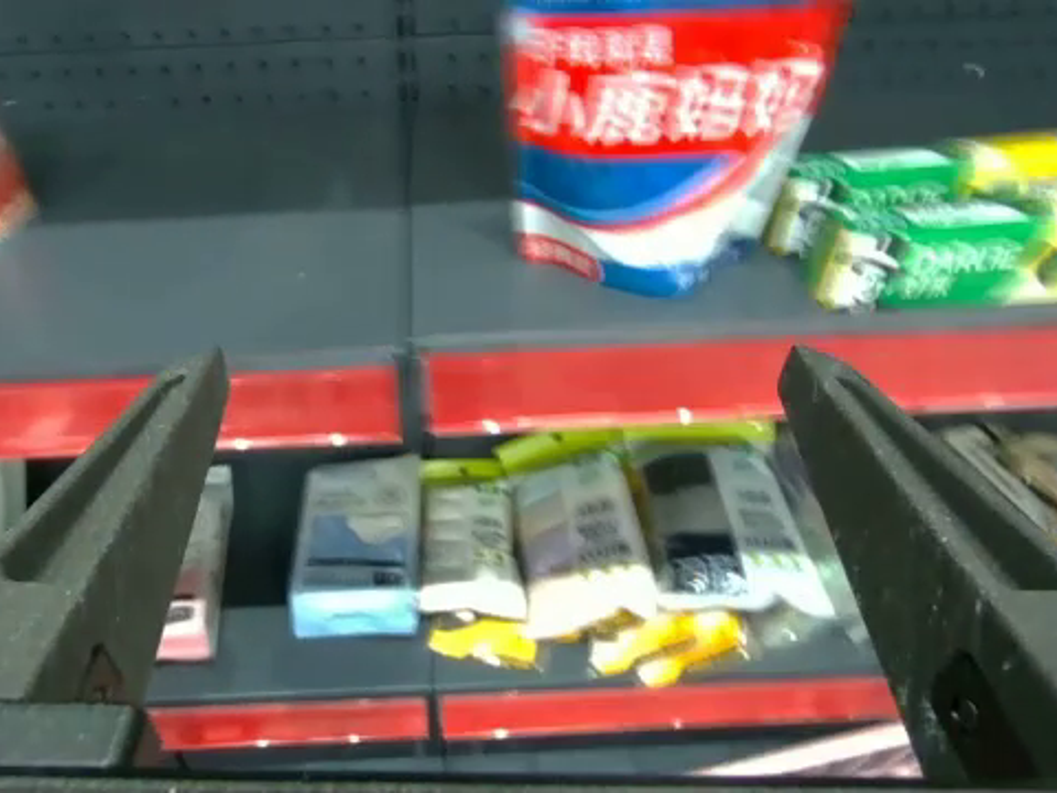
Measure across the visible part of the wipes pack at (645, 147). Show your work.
Actual size ≈ 13.6 cm
Opposite edges: (516, 147), (798, 147)
Size in the image = 798 - 516 = 282 px
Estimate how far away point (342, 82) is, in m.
0.567
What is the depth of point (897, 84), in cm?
59.0
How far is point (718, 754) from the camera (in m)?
0.715
